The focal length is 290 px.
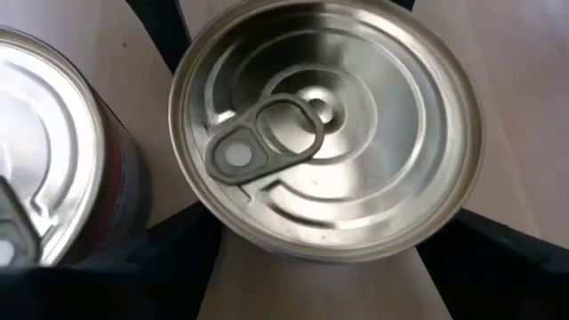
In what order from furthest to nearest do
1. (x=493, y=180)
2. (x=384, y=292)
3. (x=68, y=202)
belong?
(x=493, y=180), (x=384, y=292), (x=68, y=202)

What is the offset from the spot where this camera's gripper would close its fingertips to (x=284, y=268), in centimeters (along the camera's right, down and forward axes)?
(-1.0, 2.4, 0.4)

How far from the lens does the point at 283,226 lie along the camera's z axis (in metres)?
0.073

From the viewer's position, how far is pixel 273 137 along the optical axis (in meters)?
0.083

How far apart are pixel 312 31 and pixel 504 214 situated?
11.8 centimetres

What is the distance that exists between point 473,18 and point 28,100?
0.701ft

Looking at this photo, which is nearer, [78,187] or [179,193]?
[78,187]

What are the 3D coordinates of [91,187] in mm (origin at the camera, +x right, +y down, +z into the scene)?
(-50, 7, 74)

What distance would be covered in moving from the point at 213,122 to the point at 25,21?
0.134 m

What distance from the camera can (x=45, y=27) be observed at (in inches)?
5.54

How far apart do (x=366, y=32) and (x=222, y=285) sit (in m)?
0.101

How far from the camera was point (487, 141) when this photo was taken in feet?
0.460

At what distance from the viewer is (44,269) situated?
0.124ft

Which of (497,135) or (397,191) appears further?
(497,135)

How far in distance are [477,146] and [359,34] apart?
4.6 centimetres

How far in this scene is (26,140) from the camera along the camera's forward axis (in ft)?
0.251

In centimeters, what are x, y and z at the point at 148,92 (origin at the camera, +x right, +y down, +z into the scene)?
(-6.3, -3.1, 13.4)

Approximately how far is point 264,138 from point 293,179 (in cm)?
1.4

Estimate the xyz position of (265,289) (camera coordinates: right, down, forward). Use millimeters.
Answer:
(-7, 49, 110)

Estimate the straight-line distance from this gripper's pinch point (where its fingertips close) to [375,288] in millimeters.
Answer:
42

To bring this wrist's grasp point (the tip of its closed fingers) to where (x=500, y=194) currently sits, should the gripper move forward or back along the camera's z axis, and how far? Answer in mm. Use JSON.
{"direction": "forward", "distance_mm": 22}

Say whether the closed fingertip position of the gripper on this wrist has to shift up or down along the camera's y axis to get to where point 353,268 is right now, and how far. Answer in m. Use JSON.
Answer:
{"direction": "down", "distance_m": 0.025}

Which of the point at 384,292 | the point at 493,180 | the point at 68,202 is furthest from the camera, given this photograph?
the point at 493,180

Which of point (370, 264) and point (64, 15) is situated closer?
point (370, 264)

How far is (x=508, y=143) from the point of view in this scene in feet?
0.462

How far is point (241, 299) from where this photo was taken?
4.25 inches

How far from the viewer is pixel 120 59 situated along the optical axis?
0.138 m
